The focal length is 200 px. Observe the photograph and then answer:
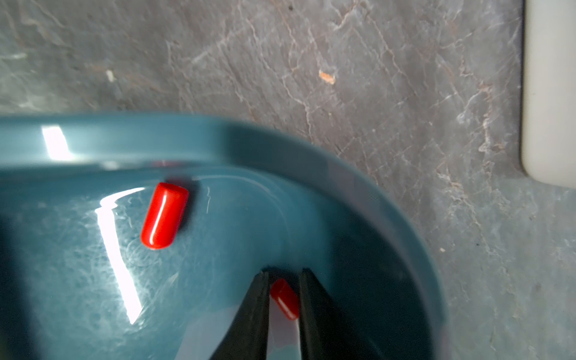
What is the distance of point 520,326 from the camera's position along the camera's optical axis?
0.15m

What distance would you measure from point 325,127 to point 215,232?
6.8cm

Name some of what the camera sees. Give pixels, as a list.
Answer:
- storage box (187, 137)

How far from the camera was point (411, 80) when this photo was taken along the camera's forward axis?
106mm

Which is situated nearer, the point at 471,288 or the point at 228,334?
the point at 228,334

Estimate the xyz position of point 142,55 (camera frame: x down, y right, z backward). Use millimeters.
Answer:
(-43, -55, -79)

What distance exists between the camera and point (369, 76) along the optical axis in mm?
101

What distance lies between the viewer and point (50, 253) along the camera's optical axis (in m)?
0.08

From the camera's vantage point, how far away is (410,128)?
0.359ft

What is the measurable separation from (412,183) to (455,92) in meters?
0.05

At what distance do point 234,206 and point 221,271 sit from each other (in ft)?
0.09

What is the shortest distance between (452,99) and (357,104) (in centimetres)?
5.9

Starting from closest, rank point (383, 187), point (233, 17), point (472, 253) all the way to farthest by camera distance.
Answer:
point (233, 17), point (383, 187), point (472, 253)

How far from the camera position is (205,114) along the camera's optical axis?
0.284 feet

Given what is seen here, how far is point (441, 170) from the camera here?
0.384 ft

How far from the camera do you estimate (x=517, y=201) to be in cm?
13.4

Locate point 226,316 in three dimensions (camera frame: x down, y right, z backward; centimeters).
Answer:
(6.2, -2.6, -9.4)

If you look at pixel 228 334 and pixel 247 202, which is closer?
pixel 228 334
